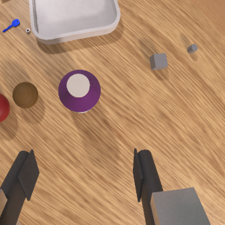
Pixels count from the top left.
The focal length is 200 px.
depth separation the ball near x=25, y=95 to the cylinder near x=192, y=48:
0.085 m
the bottle near x=79, y=90 or the cube near x=158, y=61 in front:
The bottle
the spot at pixel x=125, y=8 depth estimate:
0.452 m
depth to the key near x=14, y=24:
0.409 m
the spot at pixel x=107, y=95 z-depth:
0.442 m
depth to the spot at pixel x=106, y=136:
0.440 m
the bottle near x=79, y=90 / the cube near x=158, y=61 distance:
0.247 m
distance from camera to the spot at pixel x=104, y=5:
0.442 m
